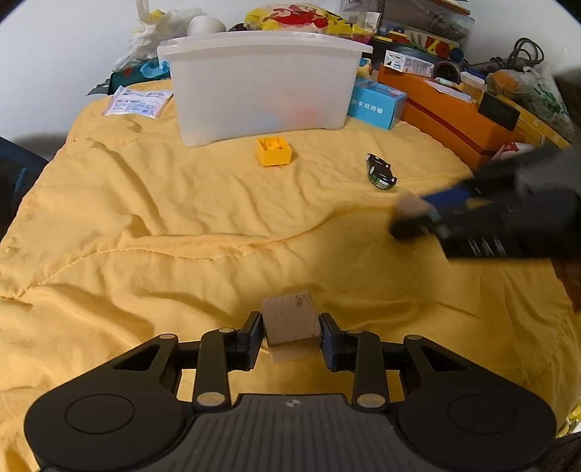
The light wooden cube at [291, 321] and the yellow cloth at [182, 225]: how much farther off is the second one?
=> 3.1 inches
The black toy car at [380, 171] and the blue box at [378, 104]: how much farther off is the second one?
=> 4.3 inches
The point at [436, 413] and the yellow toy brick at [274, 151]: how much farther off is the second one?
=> 8.7 inches
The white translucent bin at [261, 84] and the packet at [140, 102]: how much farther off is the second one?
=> 3.5 inches
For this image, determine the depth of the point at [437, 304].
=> 7.1 inches
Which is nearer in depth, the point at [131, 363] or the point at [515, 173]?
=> The point at [131, 363]
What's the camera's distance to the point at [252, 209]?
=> 9.4 inches
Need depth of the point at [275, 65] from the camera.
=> 10.3 inches
